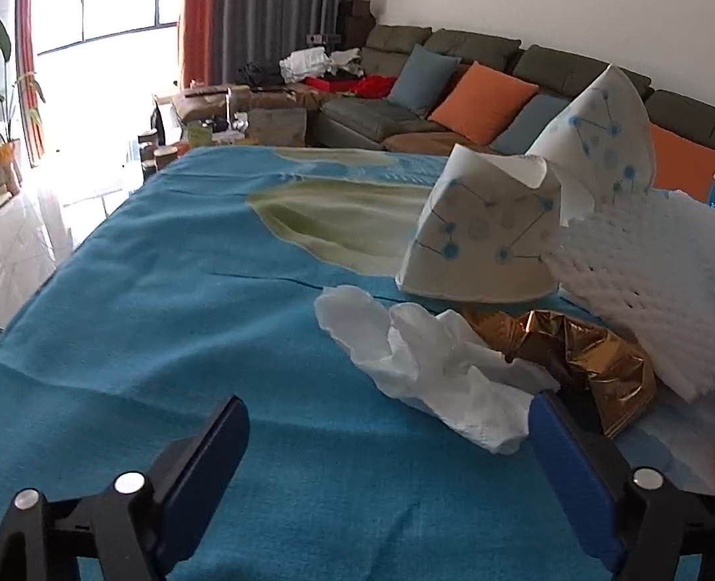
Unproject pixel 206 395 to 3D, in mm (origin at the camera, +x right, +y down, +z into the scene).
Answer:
(-54, 37, 136)

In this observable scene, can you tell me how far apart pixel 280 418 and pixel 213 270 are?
9.9 cm

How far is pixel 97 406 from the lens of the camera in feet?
0.41

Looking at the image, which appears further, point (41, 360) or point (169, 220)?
point (169, 220)

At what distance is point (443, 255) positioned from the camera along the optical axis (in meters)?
0.20

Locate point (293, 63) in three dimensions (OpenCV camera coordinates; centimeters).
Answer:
(-48.4, -162.3, 259.5)

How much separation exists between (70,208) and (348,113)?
1687mm

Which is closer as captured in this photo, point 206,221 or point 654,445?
point 654,445

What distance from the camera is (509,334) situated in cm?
16.8

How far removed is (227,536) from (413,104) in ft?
7.36

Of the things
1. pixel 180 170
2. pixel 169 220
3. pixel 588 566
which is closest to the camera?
pixel 588 566

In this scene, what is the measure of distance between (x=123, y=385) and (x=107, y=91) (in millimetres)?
4030

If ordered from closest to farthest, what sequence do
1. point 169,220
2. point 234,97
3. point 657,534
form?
point 657,534, point 169,220, point 234,97

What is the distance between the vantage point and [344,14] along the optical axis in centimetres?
297.5

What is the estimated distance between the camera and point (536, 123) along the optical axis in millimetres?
1481

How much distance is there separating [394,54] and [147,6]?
2485mm

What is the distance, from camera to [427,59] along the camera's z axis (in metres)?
2.01

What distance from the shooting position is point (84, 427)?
116mm

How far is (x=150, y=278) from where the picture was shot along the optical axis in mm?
192

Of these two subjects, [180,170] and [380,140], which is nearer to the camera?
[180,170]

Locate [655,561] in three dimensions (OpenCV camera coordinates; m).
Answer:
(0.044, 0.042, 0.039)

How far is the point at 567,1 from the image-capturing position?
1491 millimetres

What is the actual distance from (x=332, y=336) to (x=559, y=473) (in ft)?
0.30
